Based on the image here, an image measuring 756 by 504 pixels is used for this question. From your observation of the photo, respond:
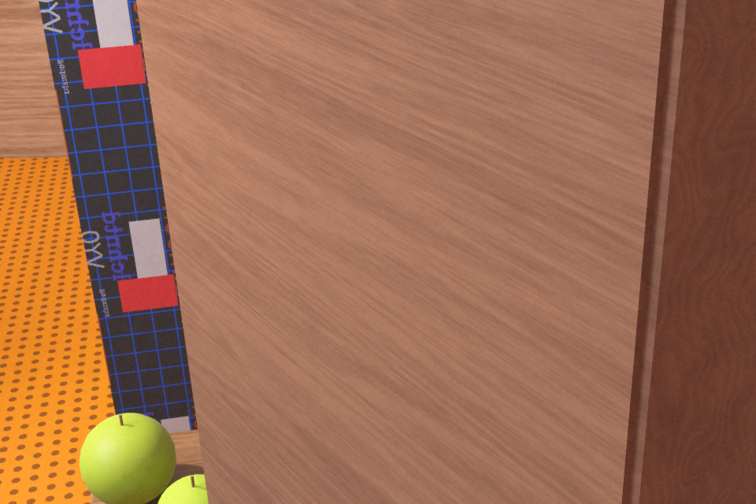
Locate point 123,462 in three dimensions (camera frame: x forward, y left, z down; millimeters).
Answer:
(891, 202, 167)

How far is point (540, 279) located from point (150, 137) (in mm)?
805

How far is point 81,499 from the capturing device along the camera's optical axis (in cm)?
201.1

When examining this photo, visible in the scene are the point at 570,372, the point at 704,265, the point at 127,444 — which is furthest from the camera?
the point at 127,444

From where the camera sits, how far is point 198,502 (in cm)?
84.8

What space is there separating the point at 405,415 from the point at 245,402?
0.626 ft

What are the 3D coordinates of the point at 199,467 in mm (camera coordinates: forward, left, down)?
(973, 154, 186)

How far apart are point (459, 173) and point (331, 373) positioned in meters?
0.181

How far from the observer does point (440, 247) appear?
0.452 meters

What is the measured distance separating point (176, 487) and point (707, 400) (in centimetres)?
54.7

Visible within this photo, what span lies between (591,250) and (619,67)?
66mm

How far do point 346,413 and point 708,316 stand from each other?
0.237 metres

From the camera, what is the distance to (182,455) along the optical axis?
98.8 centimetres

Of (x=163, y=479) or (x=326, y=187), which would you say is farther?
(x=163, y=479)

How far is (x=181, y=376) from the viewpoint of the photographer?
128.5 cm

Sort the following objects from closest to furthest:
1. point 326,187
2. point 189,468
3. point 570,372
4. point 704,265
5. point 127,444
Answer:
point 704,265, point 570,372, point 326,187, point 127,444, point 189,468

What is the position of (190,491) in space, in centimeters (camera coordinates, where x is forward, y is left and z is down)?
(85.4, 14.3, 18.2)

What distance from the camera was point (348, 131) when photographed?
1.588 ft

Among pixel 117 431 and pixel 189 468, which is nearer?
pixel 117 431

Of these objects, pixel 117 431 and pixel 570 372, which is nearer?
pixel 570 372

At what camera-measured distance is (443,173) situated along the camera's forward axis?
0.434 meters

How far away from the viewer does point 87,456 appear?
0.902m

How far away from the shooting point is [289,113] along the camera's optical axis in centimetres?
52.4
